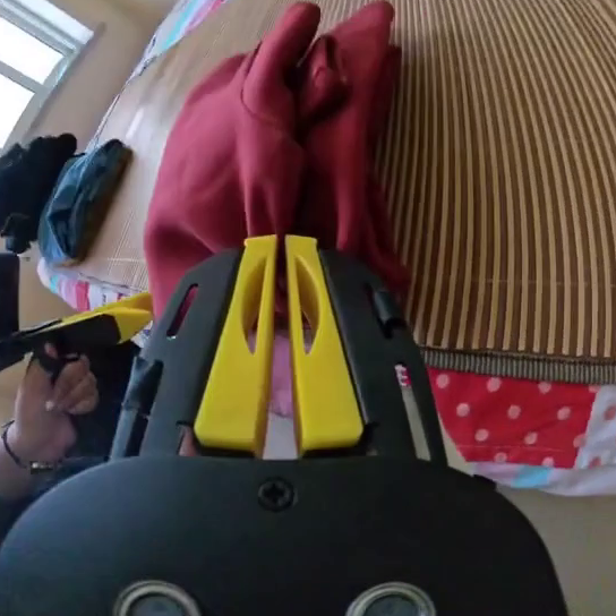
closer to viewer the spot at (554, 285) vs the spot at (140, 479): The spot at (140, 479).
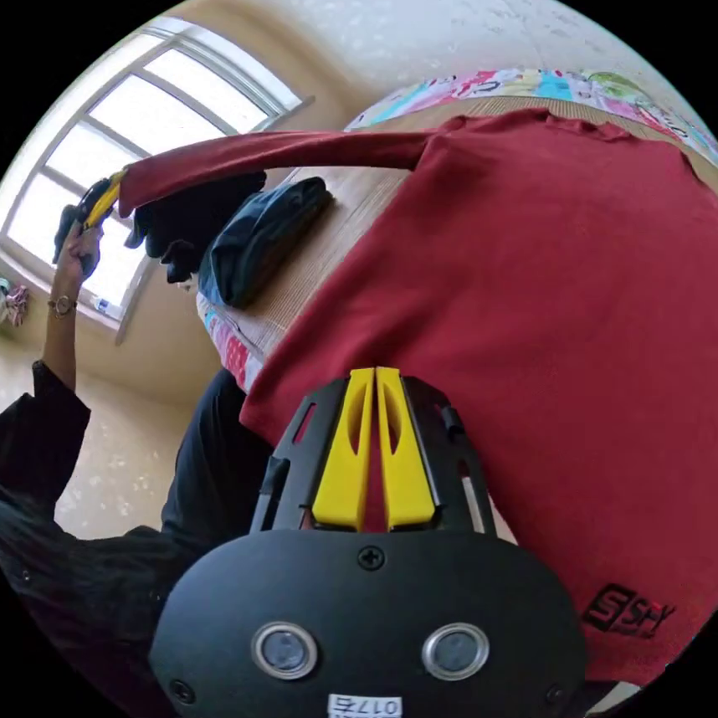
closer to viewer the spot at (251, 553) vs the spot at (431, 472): The spot at (251, 553).
